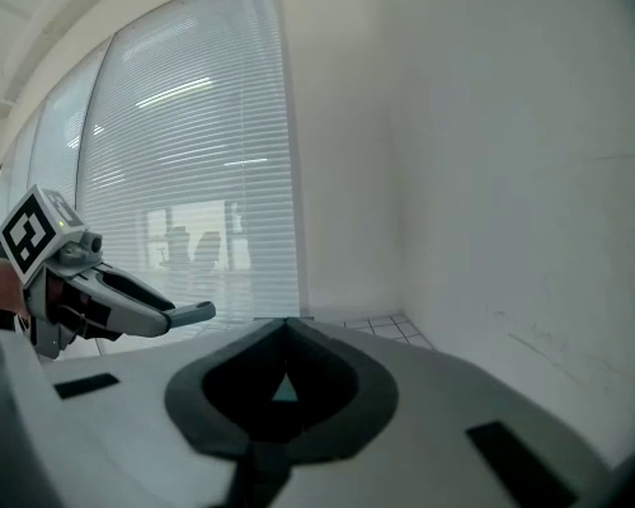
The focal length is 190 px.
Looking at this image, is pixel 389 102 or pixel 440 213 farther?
pixel 389 102

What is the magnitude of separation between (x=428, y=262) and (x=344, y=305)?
243mm

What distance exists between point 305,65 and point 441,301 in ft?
2.362

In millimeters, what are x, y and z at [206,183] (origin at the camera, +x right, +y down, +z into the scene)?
(-333, -209, 490)

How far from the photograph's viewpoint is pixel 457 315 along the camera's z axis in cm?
31.0

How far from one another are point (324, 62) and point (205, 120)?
0.422 m

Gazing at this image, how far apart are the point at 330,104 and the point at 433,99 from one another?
290mm

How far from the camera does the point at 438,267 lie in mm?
365

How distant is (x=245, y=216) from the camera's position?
1.662 ft

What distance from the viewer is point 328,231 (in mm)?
502

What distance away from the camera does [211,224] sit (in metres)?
0.509

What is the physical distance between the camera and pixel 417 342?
1.333ft

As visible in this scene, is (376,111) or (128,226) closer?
(376,111)

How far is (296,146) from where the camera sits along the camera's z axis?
46.7 cm

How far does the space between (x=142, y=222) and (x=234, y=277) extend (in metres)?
0.404

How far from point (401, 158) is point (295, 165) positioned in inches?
11.03

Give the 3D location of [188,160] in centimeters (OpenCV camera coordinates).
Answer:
(-40.4, -29.1, 47.6)

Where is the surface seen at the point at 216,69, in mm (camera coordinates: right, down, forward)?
(-328, -631, 418)

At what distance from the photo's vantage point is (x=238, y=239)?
0.517 meters

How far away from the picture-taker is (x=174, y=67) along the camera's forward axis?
0.399 meters
